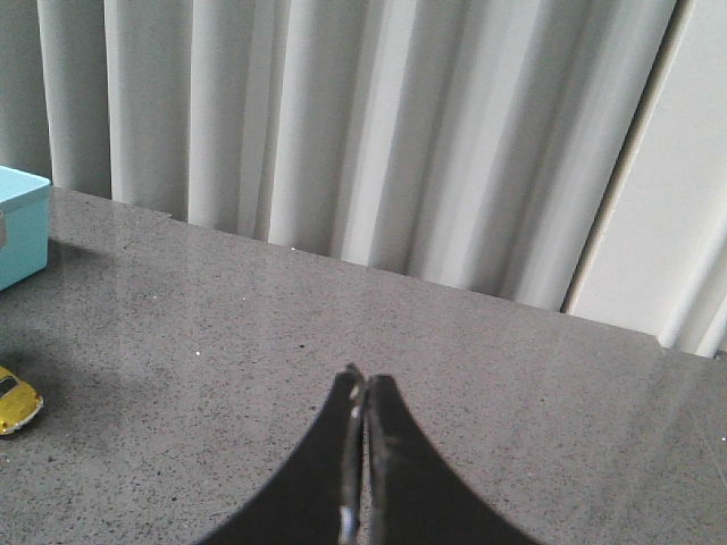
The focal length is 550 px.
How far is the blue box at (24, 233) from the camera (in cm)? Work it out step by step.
Actual size ≈ 11.2 cm
Opposite edges: (24, 173), (24, 277)
Size in pixels = 277 − 173 = 104 px
Distance from the camera = focal length × actual size ÷ size in pixels = 550 × 11.2 ÷ 104 = 59.2 cm
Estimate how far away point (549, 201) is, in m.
0.694
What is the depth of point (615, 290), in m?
0.699
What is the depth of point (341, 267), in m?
0.750
